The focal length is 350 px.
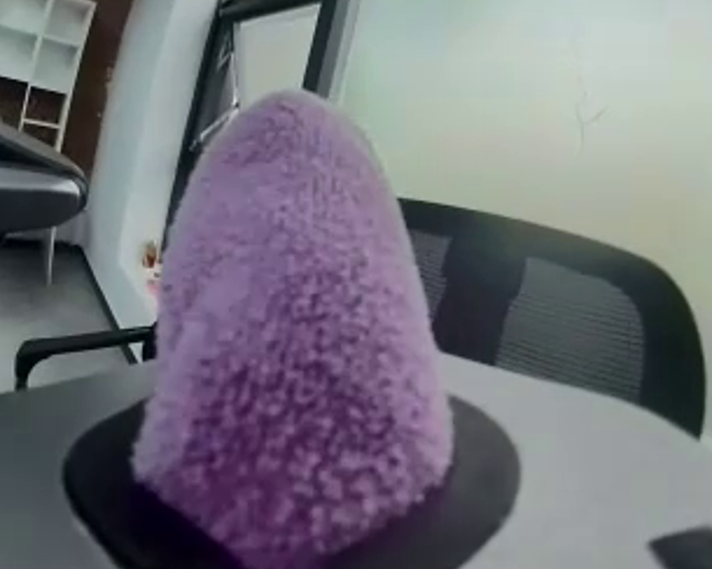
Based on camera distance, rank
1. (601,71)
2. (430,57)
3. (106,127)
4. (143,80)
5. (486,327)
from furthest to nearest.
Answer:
(106,127) > (143,80) > (430,57) > (601,71) > (486,327)

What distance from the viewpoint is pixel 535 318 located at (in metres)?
0.29

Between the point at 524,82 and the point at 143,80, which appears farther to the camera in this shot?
the point at 143,80

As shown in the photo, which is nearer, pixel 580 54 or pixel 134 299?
pixel 580 54

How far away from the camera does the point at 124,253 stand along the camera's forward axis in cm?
172.7

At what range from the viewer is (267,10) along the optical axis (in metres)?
1.29

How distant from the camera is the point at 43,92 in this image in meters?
1.59

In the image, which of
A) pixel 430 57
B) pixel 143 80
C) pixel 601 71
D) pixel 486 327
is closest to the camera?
pixel 486 327

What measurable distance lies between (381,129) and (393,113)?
0.07 meters

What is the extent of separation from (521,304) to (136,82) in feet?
7.33

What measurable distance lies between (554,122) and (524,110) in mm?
85

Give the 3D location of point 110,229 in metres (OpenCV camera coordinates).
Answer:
(-1.465, -0.250, 1.817)

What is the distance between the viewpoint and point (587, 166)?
2.499ft

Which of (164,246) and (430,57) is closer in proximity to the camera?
(430,57)

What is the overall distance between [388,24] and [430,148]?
483 millimetres

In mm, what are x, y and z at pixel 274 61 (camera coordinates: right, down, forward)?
(-366, -1021, 1379)

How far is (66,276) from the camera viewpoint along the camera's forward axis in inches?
79.92

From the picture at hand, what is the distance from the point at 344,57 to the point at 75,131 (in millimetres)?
2300

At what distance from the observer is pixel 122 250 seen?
67.53 inches

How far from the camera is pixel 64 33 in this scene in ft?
4.75

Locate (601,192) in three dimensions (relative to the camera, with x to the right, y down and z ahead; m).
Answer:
(0.586, -0.179, 0.757)

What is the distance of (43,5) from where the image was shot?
1.24 meters

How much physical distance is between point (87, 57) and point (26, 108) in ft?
2.06
